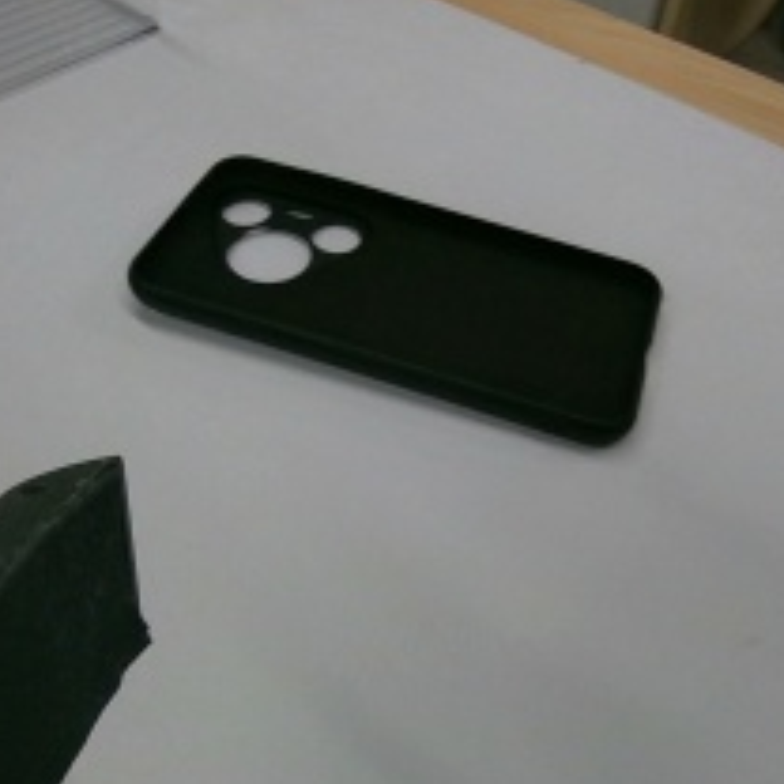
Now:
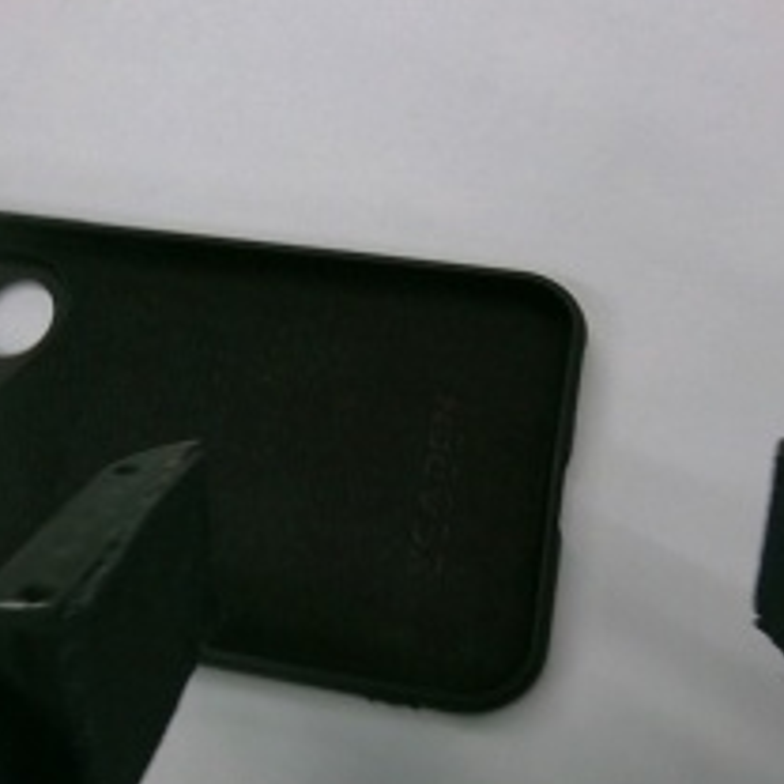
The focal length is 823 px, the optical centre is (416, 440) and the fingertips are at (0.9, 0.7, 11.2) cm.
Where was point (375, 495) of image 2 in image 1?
[541, 346]
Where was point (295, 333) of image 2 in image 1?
[502, 272]
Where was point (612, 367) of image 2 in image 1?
[673, 320]
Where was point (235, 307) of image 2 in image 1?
[469, 255]
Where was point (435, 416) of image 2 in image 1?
[578, 318]
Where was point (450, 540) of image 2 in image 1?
[582, 370]
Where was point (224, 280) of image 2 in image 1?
[464, 243]
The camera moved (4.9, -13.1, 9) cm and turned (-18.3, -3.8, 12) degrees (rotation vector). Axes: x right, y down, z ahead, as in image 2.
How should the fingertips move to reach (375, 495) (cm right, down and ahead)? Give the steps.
Same point in image 1: (541, 346)
Lens distortion: small
Without the rotation = (541, 346) rotated by (18.3, 3.8, -12) degrees = (558, 24)
Parallax in y = 24 - 495 = -471 px
Pixels from centre = 24 - 440 = -416 px
Depth = (focal length * move down - pixels from centre * move ahead) / parallax = (823 * (-13.1) - (-416) * 9) / (-471) = (-10781.3 - (-3744)) / (-471) = -7037.3 / (-471) = 14.9 cm
Right of the camera = (x - centre x) * depth / focal length = (375 - 416) * 14.9 / 823 = -0.7 cm
Down from the camera = (y - centre y) * depth / focal length = (495 - 440) * 14.9 / 823 = 1.0 cm
Offset = (right, down, depth) - fingertips = (-0.7, 1.0, 14.9) - (0.9, 0.7, 11.2) = (-1.6, 0.3, 3.7) cm
Between the fingers? no
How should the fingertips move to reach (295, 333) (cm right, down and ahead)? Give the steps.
Same point in image 1: (502, 272)
Lens distortion: small
Without the rotation = (502, 272) rotated by (18.3, 3.8, -12) degrees = (500, -57)
Parallax in y = -57 - 333 = -390 px
Pixels from centre = -57 - 440 = -497 px
Depth = (focal length * move down - pixels from centre * move ahead) / parallax = (823 * (-13.1) - (-497) * 9) / (-390) = (-10781.3 - (-4473)) / (-390) = -6308.3 / (-390) = 16.2 cm
Right of the camera = (x - centre x) * depth / focal length = (295 - 416) * 16.2 / 823 = -2.4 cm
Down from the camera = (y - centre y) * depth / focal length = (333 - 440) * 16.2 / 823 = -2.1 cm
Offset = (right, down, depth) - fingertips = (-2.4, -2.1, 16.2) - (0.9, 0.7, 11.2) = (-3.3, -2.8, 5.0) cm
Between the fingers? no
